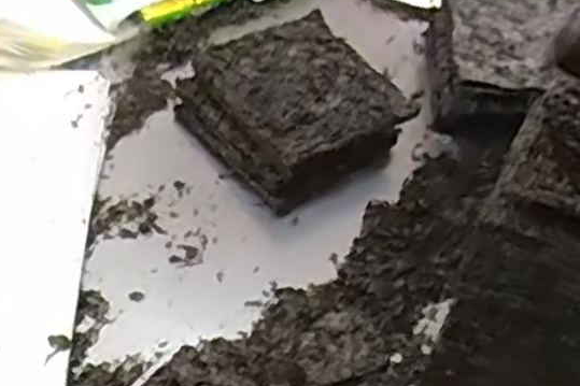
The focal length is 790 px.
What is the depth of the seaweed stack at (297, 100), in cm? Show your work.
Edge pixels: (208, 46), (347, 176)
Actual span ≈ 21.8 cm
Apparent span = √((347 − 208)² + (176 − 46)²) = 190 px
Distance from the camera = focal length × actual span / apparent span = 790 × 21.8 / 190 = 90.6 cm
